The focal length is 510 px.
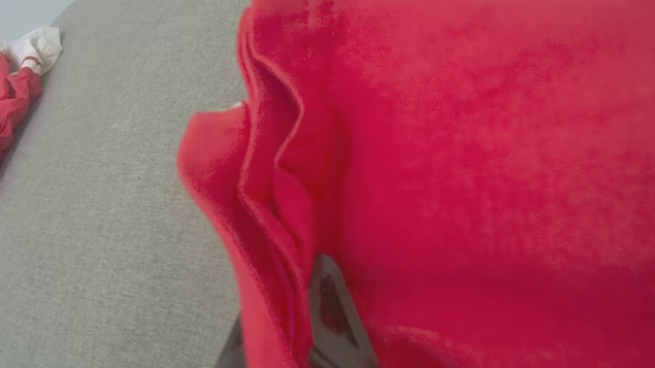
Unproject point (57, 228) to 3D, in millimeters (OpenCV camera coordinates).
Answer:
(-155, 25, 286)

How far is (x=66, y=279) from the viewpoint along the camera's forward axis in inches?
9.99

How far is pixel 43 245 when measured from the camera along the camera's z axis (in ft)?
0.946

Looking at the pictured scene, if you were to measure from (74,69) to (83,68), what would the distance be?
0.019m

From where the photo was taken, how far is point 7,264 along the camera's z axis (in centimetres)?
31.4

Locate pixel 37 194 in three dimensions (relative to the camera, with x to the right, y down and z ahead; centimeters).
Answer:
(-18.9, 0.7, 32.7)

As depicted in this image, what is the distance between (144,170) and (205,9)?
9.8 cm

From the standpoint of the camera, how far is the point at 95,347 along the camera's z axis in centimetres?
21.5

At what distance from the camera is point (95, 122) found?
0.316 meters

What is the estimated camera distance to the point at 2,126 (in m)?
0.402

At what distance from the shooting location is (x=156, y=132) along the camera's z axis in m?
0.257

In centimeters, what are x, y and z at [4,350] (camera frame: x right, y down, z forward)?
(-18.6, 9.5, 27.4)

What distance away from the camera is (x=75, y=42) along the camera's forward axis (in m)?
0.425

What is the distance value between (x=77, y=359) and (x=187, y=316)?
0.255 feet

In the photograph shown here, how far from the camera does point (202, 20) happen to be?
0.931 ft

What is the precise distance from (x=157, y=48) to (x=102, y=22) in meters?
0.133
